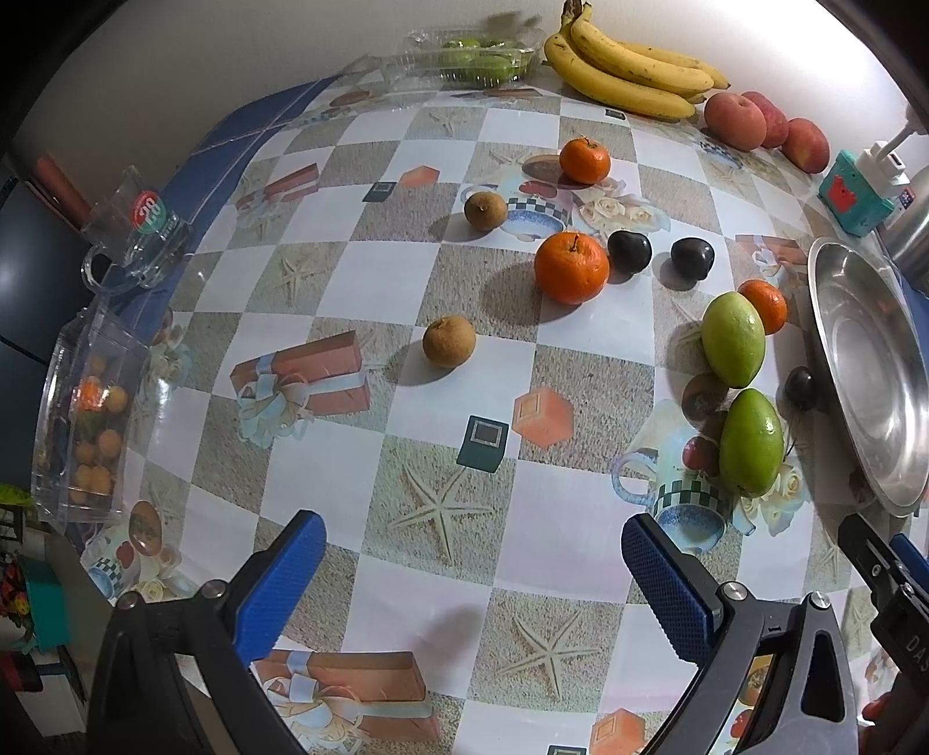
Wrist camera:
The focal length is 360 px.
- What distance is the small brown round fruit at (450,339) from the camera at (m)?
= 0.165
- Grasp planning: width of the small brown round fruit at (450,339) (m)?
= 0.027
